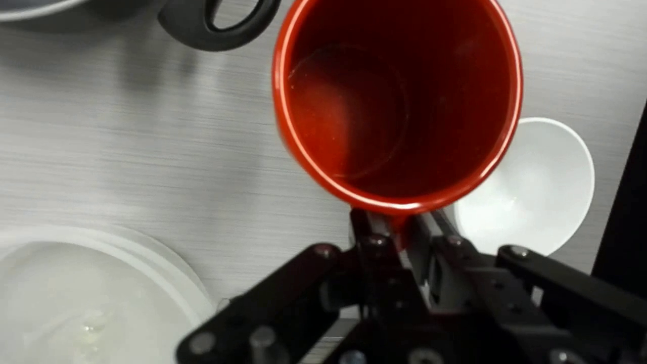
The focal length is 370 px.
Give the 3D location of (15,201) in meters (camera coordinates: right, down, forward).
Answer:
(-0.273, 0.016, 0.327)

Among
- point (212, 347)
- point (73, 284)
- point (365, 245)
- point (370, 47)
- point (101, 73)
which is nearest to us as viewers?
point (212, 347)

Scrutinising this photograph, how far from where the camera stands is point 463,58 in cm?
15.3

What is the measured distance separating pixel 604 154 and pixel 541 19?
0.165 m

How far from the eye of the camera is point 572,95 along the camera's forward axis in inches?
14.91

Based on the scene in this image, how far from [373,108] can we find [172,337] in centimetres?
32.6

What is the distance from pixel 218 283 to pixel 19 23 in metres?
0.278

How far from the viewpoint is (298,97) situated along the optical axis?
20.4cm

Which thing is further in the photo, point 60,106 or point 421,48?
point 60,106

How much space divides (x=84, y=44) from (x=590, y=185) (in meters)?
0.447

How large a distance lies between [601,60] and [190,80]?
1.310ft

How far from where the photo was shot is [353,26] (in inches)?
6.99

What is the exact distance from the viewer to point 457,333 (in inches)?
3.53

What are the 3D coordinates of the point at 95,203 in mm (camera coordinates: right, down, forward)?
(-209, 18, 339)

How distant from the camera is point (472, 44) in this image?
0.145m

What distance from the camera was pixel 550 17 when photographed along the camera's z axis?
13.95 inches

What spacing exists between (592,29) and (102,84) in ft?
1.500

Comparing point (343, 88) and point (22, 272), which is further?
point (22, 272)

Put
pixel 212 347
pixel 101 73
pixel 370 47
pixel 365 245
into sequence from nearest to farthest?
pixel 212 347
pixel 365 245
pixel 370 47
pixel 101 73

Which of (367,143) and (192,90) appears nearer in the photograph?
(367,143)

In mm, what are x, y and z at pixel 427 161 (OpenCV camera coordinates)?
(47, -10, 170)

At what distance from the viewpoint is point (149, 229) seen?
0.353 metres

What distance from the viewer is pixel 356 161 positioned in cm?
20.9
